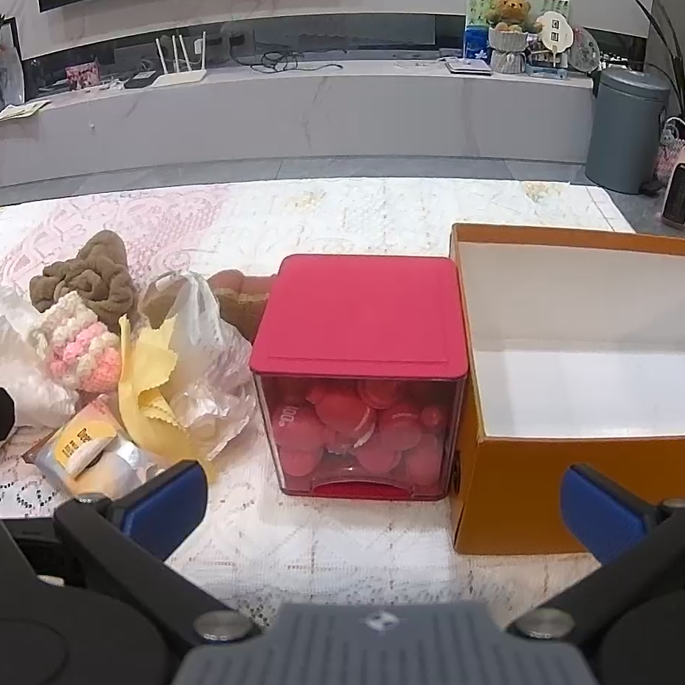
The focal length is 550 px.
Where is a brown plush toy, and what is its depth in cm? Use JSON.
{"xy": [99, 273], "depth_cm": 46.7}
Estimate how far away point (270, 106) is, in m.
1.720
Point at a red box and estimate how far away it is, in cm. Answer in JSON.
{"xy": [359, 349], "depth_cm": 29.7}
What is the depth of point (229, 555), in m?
0.312
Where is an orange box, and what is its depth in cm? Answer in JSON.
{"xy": [673, 366], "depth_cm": 43.9}
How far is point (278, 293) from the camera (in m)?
0.335
